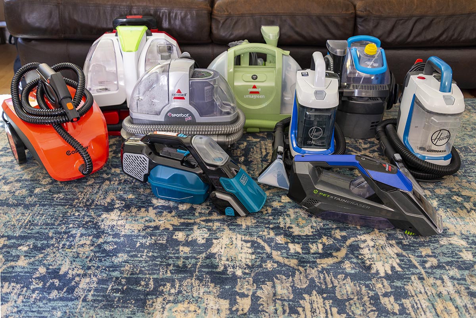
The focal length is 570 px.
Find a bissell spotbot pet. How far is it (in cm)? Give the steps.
Location: (183, 103)
Edges: (131, 95), (242, 111)
Span in pixels = √((242 − 131)² + (111 − 95)²) = 112 px
Actual span ≈ 33.7 cm
Depth = focal length × actual span ÷ span in pixels = 570 × 33.7 ÷ 112 = 171.5 cm
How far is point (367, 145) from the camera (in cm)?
188.1
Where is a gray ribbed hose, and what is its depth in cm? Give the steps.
Location: (192, 129)
Edges: (122, 127), (242, 130)
Span in pixels = √((242 − 122)² + (130 − 127)²) = 120 px
Actual span ≈ 36.3 cm
Depth = focal length × actual span ÷ span in pixels = 570 × 36.3 ÷ 120 = 172.4 cm
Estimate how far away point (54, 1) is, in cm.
202.4
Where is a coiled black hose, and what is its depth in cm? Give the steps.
Location: (52, 113)
Edges: (22, 66), (92, 171)
Span in pixels = √((92 − 22)² + (171 − 66)²) = 126 px
Actual span ≈ 35.6 cm
Depth = focal length × actual span ÷ span in pixels = 570 × 35.6 ÷ 126 = 161.0 cm
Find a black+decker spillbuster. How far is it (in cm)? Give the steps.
Location: (190, 171)
Edges: (122, 145), (265, 200)
Span in pixels = √((265 − 122)² + (200 − 145)²) = 153 px
Actual span ≈ 41.0 cm
Depth = focal length × actual span ÷ span in pixels = 570 × 41.0 ÷ 153 = 152.7 cm
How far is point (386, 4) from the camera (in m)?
2.091
